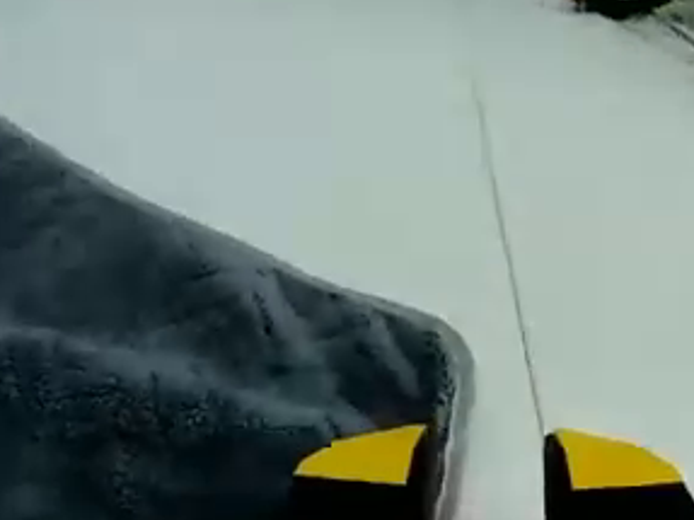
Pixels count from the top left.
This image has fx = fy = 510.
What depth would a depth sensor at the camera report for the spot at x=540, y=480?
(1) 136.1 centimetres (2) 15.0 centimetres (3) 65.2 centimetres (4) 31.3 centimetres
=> (2)
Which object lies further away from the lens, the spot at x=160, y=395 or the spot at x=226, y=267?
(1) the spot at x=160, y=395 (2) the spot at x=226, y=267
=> (2)
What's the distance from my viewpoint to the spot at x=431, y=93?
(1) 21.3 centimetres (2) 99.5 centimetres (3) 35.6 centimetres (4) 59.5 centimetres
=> (3)
